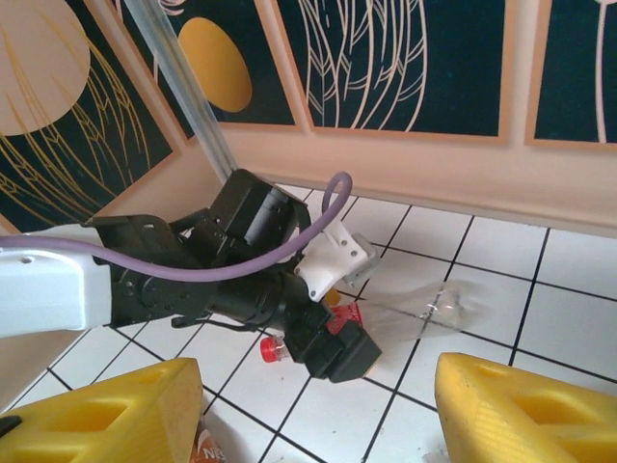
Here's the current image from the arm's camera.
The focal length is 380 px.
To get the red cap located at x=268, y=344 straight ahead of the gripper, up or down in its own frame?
down
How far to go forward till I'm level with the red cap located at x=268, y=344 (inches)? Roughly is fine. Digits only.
11
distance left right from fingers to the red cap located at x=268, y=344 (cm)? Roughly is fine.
left by 5
